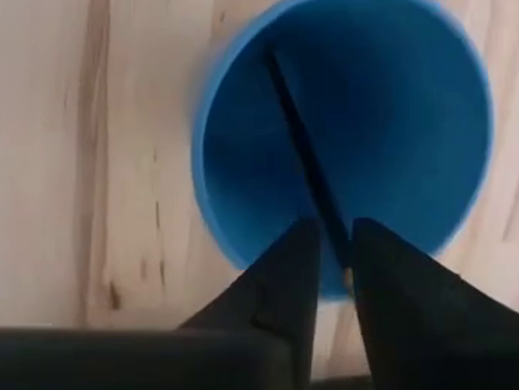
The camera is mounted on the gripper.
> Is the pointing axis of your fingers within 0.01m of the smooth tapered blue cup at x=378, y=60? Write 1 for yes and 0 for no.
0
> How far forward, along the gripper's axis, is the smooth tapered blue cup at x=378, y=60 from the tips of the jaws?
~0.073m
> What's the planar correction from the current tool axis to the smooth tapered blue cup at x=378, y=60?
right 0.018m, then up 0.028m
